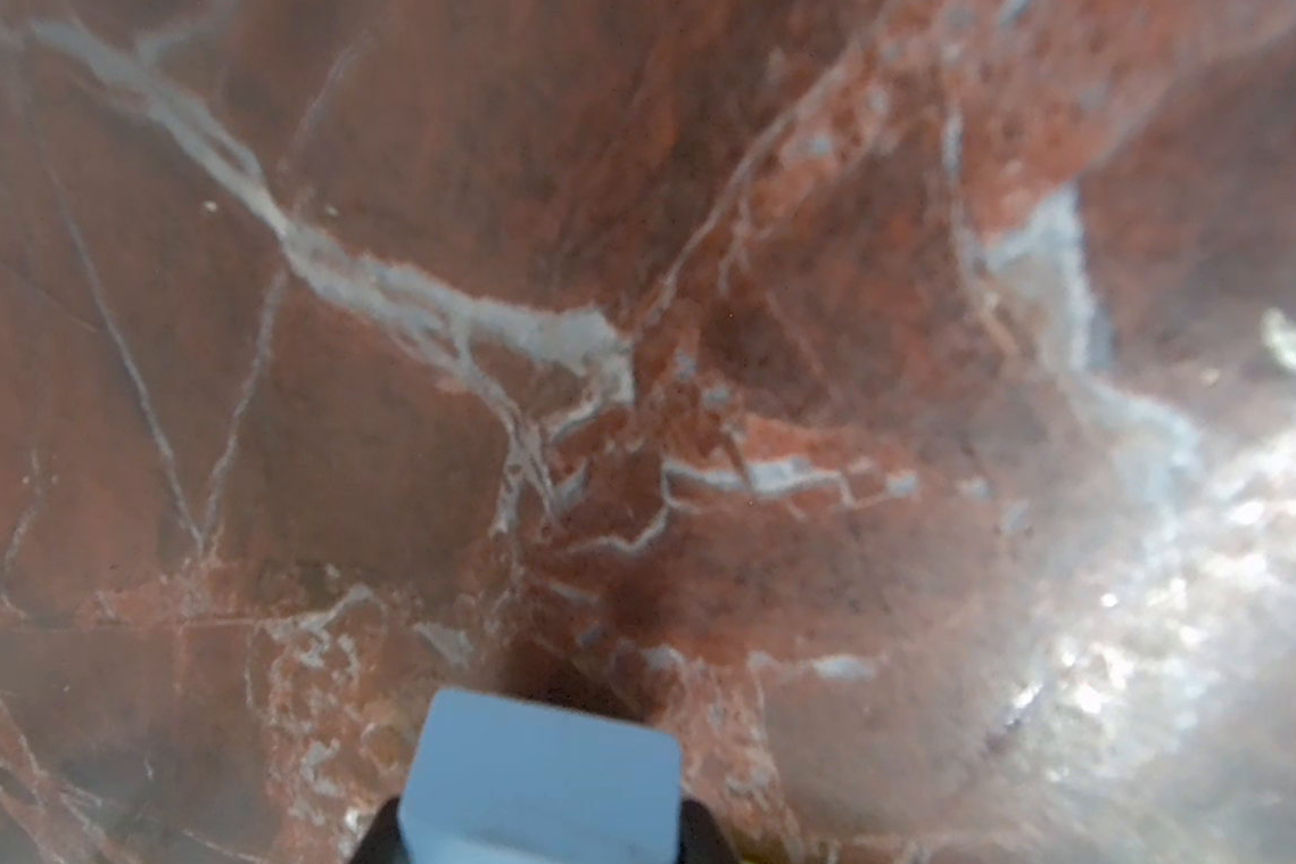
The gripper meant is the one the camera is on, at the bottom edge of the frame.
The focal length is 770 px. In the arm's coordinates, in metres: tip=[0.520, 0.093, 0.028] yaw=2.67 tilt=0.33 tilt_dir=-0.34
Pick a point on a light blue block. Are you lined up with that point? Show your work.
Light blue block: pixel (546, 770)
Spot straight below the gripper: (542, 830)
Error right in the picture ≈ 0.002 m
Error up in the picture ≈ 0.017 m
Picture right, in the arm's axes = (cos(yaw), sin(yaw)) = (cos(2.67), sin(2.67)) = (-0.891, 0.454)
Picture up, in the arm's axes = (-sin(yaw), cos(yaw)) = (-0.454, -0.891)
Move = error right · picture right + error up · picture up = 0.002 · (-0.891, 0.454) + 0.017 · (-0.454, -0.891) = (-0.010, -0.014) m
New position = tip + move = (0.520, 0.093) + (-0.010, -0.014) = (0.510, 0.079) m
Length of the move = √((-0.010)² + (-0.014)²) = 0.017 m
Lined up (within 0.02 m)? 0.017 < 0.02, so yes
